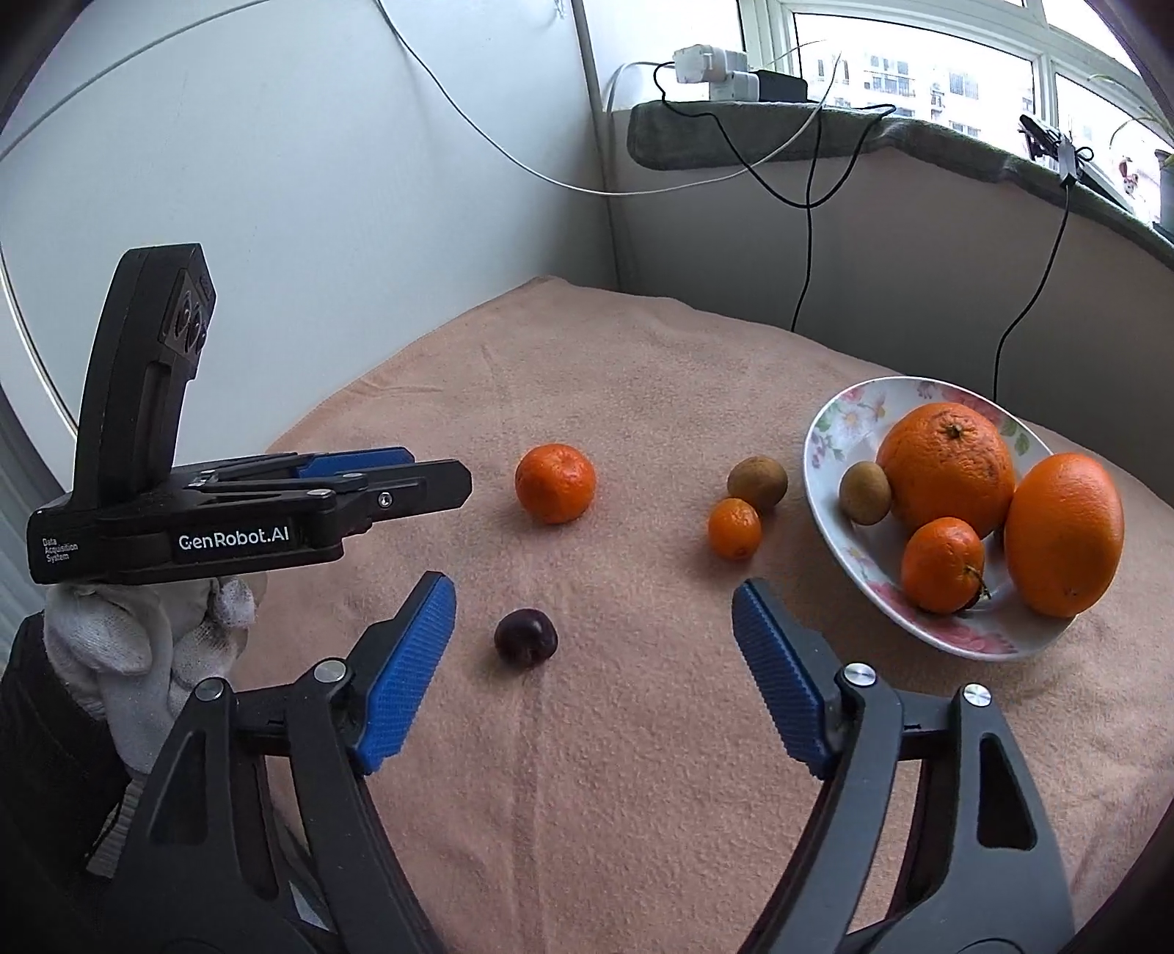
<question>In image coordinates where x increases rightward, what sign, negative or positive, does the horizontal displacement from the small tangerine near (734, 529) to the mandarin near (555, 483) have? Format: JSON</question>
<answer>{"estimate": "negative"}</answer>
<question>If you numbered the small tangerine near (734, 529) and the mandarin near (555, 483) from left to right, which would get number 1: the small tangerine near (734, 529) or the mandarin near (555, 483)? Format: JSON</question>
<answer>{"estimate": "the mandarin"}</answer>
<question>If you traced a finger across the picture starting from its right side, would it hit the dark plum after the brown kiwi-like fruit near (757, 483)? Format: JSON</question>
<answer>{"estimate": "yes"}</answer>
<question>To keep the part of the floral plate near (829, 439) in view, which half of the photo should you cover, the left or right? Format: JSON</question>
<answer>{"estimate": "left"}</answer>
